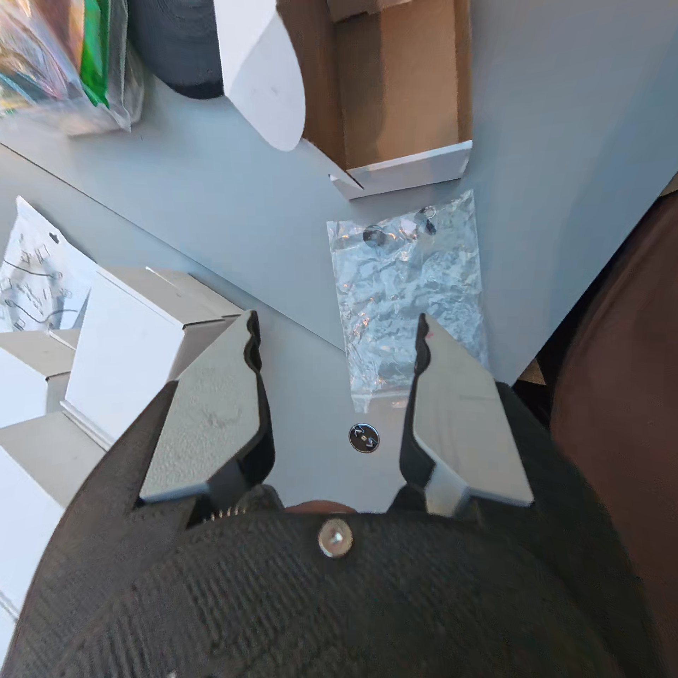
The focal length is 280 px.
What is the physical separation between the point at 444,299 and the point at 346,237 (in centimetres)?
11.0

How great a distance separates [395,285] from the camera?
0.273 meters

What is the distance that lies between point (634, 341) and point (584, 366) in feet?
0.118

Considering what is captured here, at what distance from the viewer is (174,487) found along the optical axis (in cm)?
6.1

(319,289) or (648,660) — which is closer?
(648,660)

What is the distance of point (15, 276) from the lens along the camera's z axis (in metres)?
0.435

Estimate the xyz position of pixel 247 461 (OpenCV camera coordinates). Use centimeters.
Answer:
(-2.2, 2.9, 6.8)

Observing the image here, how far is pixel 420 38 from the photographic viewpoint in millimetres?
239

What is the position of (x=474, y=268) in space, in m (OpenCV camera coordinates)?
(0.120, -0.062, 0.252)

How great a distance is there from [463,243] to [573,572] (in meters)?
0.248

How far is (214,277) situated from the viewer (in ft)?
1.103

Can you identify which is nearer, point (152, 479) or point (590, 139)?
point (152, 479)

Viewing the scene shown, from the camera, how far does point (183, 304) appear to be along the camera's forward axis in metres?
0.263

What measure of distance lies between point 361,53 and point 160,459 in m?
0.343

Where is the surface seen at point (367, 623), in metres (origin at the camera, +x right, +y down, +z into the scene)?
(0.004, 0.041, 0.041)

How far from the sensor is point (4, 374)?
12.11 inches

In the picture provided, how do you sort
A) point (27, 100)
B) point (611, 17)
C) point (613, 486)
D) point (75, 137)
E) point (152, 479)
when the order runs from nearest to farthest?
1. point (152, 479)
2. point (613, 486)
3. point (611, 17)
4. point (27, 100)
5. point (75, 137)

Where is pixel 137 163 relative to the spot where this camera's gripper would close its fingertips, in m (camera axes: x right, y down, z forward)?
(-0.238, -0.193, 0.185)

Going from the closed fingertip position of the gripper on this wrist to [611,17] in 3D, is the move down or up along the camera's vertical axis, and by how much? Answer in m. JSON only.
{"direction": "up", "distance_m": 0.217}

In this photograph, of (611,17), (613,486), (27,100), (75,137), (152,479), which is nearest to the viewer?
(152,479)

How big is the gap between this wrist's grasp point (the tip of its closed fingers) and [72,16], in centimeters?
40.6

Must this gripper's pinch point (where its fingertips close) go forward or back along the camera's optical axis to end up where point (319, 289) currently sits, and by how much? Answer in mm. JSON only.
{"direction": "forward", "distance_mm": 145}

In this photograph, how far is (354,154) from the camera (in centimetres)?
26.7

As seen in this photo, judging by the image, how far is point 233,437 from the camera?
0.235ft

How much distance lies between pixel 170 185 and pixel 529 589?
0.422m

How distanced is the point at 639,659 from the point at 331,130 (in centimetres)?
25.4
